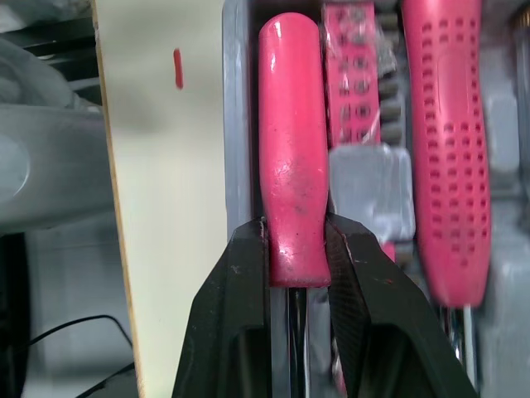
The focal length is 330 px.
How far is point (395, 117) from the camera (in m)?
0.11
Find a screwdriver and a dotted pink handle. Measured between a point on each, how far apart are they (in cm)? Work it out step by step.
Screwdriver: pixel (291, 149), depth ≈ 9.2 cm
Dotted pink handle: pixel (447, 149), depth ≈ 9.9 cm
Offset in the image plane ≈ 4.9 cm
Depth offset = 9.9 − 9.2 = 0.7 cm
Straight-line distance = √(offset in the image plane² + depth offset²) = √(4.9² + 0.7²) = 4.9 cm
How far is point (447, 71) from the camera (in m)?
0.10
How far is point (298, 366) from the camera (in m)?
0.10
